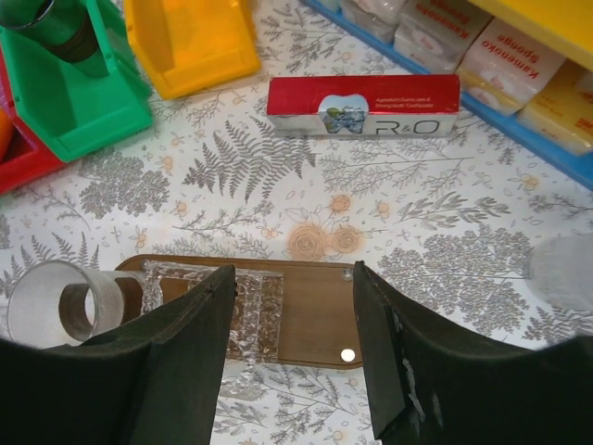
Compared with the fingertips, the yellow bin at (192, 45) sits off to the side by 128 mm left.
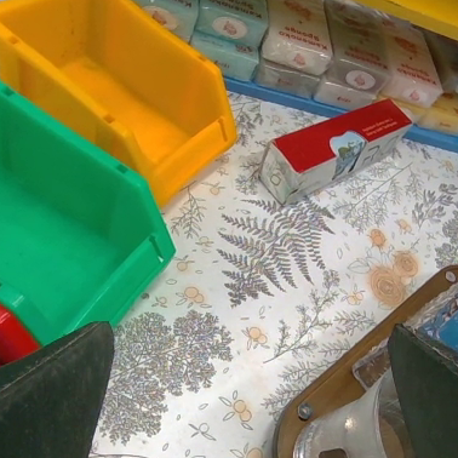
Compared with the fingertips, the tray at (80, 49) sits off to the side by 163 mm left.
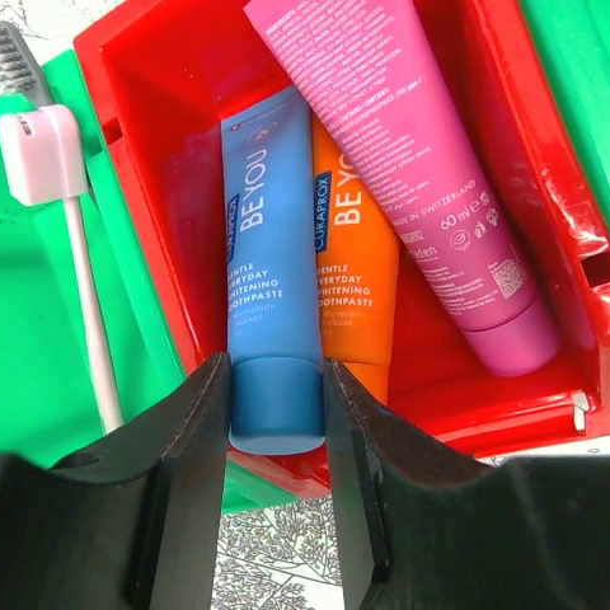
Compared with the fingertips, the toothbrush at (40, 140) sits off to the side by 73 mm left.
